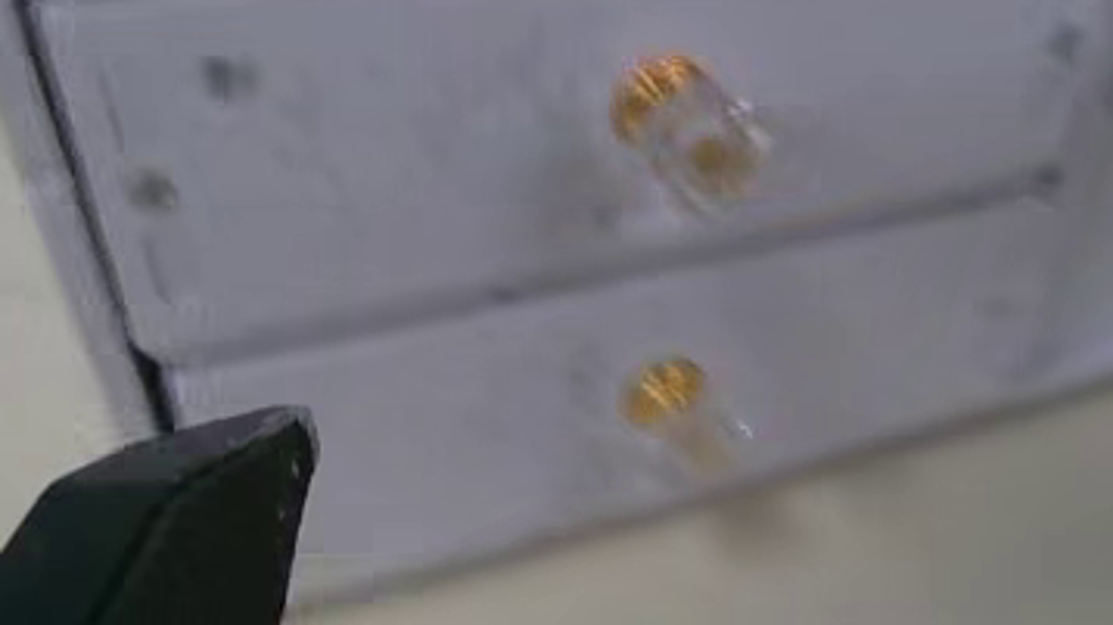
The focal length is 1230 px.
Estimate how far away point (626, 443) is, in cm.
20.7
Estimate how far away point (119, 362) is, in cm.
16.9
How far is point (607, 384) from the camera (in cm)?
19.8
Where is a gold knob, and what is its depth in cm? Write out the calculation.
Position in the image: (685, 122)
Edges: (651, 165), (726, 87)
Apparent span = sqrt((726 - 651)^2 + (165 - 87)^2) = 108 px
Actual span: about 1.5 cm
Distance from the camera = focal length * actual span / apparent span = 1230 * 1.5 / 108 = 17.1 cm
